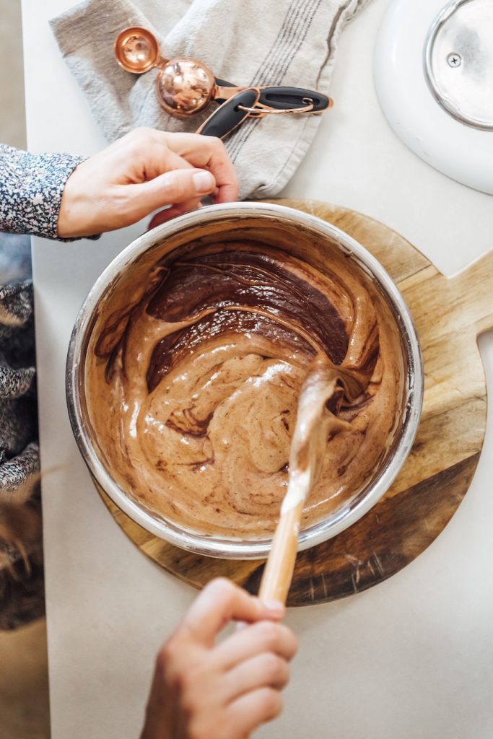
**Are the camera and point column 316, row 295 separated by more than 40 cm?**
yes

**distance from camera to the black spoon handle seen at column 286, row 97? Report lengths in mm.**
Estimated at 677 mm.

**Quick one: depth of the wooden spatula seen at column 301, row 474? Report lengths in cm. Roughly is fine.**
56 cm, roughly.

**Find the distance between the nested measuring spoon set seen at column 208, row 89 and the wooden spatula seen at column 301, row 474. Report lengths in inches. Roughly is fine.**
They're about 12 in apart.

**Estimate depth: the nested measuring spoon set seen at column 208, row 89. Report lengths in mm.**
It's about 669 mm away.

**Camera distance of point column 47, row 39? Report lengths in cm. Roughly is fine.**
I'd say 70 cm.

